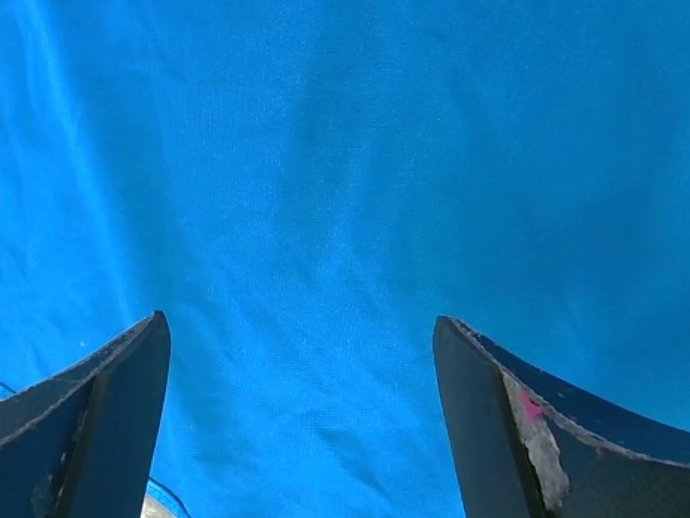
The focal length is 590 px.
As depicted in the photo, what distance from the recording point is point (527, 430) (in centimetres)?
9.1

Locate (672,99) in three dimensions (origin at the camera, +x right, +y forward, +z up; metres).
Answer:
(0.098, 0.179, 0.048)

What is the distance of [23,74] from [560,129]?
24.7 cm

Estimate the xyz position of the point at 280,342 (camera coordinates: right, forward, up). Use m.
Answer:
(-0.027, 0.242, -0.034)

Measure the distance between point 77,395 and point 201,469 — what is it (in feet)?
0.621

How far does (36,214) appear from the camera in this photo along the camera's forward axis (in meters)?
0.284

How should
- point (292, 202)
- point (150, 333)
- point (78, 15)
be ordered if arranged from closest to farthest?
point (150, 333), point (292, 202), point (78, 15)

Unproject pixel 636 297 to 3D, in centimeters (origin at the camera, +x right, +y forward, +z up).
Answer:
(9.2, 19.0, -1.2)

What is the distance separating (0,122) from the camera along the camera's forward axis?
28.5cm

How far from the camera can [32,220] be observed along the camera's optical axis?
0.938 ft

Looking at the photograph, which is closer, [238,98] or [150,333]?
[150,333]

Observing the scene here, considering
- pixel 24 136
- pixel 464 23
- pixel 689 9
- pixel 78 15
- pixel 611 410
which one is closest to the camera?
pixel 611 410

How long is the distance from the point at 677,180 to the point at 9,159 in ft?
0.958

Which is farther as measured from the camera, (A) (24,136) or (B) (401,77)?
(A) (24,136)

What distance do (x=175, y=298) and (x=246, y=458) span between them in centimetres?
7.7

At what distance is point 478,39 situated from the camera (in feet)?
0.646

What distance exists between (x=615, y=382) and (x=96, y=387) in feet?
0.539

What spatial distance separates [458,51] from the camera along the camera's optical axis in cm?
20.0

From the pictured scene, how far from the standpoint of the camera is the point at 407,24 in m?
0.205

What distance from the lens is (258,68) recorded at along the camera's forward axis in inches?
9.00

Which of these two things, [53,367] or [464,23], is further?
[53,367]

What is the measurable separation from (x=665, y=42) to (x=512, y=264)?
0.080 meters

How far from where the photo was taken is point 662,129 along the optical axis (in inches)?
7.13
